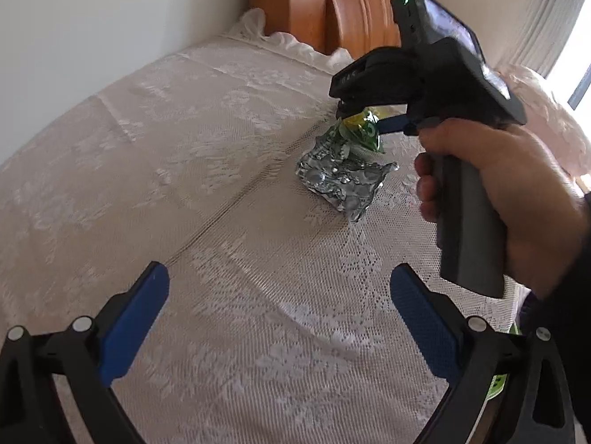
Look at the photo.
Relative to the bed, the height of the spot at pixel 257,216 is 0.0 cm.
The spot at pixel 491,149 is 13.3 cm above the bed.
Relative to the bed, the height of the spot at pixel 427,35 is 15.8 cm.
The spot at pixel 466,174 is 11.5 cm above the bed.
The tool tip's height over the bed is 6.8 cm.
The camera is 19.2 cm above the bed.
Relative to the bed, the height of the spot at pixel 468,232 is 10.4 cm.
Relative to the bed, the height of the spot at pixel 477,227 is 10.7 cm.
